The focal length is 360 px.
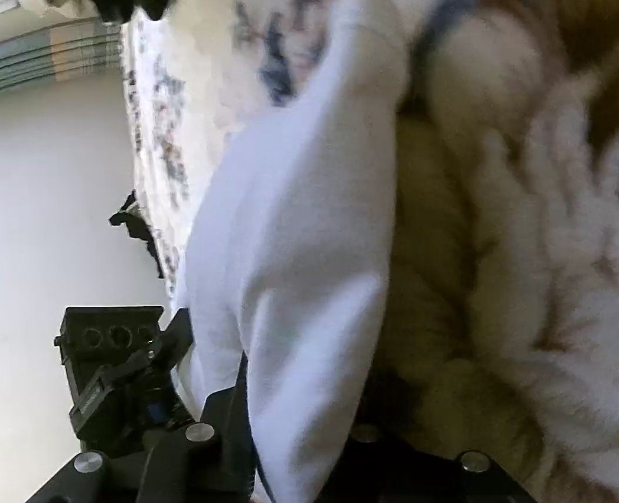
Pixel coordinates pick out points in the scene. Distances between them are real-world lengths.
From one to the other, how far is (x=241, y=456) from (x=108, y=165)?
1933 millimetres

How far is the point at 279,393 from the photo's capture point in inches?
2.95

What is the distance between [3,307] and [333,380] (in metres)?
1.896

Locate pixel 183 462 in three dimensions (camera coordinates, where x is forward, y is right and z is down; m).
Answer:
(0.064, -0.026, 0.045)

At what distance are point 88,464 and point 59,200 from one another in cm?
189.1

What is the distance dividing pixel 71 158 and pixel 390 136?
1.986 meters

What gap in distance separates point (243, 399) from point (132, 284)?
1.768 metres

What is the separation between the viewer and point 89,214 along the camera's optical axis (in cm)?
155.8

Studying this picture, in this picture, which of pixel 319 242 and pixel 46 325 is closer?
pixel 319 242

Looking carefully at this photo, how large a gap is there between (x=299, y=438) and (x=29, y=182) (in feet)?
6.536

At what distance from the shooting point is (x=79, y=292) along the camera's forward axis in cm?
148.7

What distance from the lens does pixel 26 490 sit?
3.580ft

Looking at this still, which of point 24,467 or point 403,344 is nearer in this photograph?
point 403,344

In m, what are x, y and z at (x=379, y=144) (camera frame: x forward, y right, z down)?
(0.068, 0.014, -0.021)

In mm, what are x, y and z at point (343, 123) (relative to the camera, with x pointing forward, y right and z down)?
(68, 7, -25)

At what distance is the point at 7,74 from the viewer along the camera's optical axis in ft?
3.932

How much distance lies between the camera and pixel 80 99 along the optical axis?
1.591 metres

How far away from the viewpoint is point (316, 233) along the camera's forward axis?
69mm

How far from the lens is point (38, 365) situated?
129.5cm

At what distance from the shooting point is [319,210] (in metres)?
0.069
